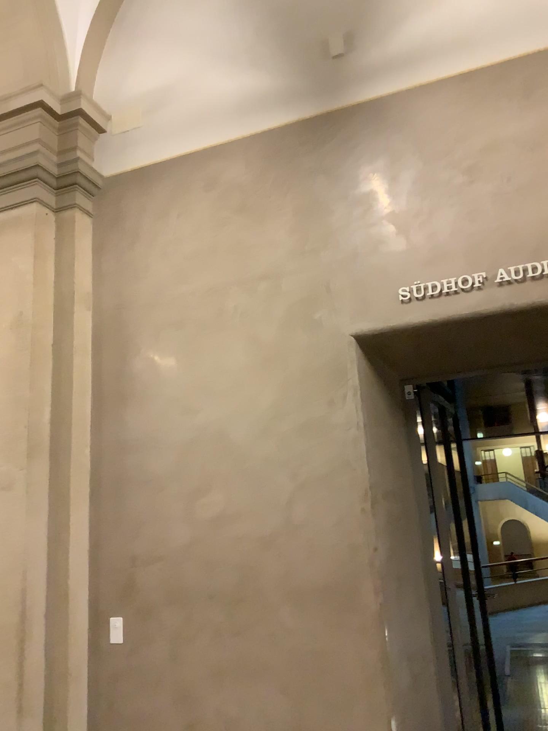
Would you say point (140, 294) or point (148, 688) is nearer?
point (148, 688)

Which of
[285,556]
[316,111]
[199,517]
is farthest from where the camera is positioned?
[316,111]

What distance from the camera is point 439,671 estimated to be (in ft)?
12.0

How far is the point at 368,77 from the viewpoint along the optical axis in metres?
3.84

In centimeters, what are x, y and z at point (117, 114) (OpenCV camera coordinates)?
(-116, -182, 453)

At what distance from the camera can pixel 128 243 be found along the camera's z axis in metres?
4.24

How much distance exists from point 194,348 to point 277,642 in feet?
5.85

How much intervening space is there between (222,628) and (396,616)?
0.97m

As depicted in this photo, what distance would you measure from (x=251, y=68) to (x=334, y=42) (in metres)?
0.59

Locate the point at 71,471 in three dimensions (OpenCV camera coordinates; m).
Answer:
(-1.26, 0.71, 3.81)

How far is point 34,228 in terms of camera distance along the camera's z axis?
4.17 metres

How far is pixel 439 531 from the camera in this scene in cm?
430

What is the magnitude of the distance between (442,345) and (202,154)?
2.08 m

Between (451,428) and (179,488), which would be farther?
(451,428)

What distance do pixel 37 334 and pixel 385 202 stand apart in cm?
235

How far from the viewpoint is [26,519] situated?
368cm

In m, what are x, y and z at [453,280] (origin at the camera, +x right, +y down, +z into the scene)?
(1.00, -0.43, 3.36)

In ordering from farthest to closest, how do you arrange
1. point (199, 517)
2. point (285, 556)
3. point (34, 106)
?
point (34, 106), point (199, 517), point (285, 556)

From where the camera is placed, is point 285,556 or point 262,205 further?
point 262,205

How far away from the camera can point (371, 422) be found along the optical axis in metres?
3.46

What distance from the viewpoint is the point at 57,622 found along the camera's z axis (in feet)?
11.9

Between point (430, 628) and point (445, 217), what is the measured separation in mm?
2402

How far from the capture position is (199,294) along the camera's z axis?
3.94 meters
